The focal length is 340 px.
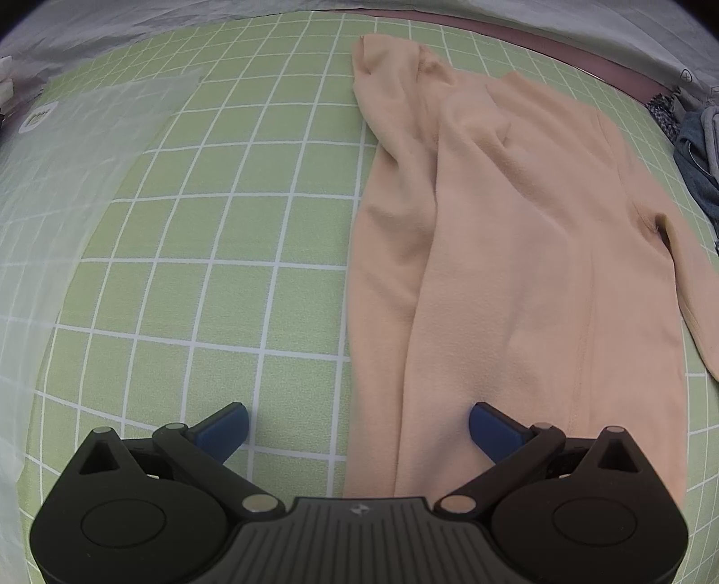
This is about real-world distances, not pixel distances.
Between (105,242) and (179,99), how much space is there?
0.490 feet

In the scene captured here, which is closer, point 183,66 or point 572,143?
point 572,143

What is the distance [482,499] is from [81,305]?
0.231 metres

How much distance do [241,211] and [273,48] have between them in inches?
8.56

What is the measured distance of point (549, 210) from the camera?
0.173 meters

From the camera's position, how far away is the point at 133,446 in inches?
3.06

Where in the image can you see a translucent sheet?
(77, 180)

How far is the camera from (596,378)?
0.156m

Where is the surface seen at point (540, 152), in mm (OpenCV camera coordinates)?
(143, -137, 209)

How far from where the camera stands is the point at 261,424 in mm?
149

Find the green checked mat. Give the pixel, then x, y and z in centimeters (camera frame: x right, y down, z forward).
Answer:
(216, 225), at (-8.3, -5.9, 17.7)

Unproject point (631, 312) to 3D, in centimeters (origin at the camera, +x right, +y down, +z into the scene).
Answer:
(18.1, -1.0, 16.8)

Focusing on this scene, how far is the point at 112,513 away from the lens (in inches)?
1.81

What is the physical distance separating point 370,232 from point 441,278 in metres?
0.044

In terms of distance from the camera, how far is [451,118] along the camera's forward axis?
0.164 metres

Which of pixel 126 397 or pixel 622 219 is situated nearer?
pixel 126 397

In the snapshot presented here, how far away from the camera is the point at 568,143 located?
21.0cm

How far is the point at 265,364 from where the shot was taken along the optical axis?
15.7 cm

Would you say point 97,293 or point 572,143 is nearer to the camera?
point 97,293
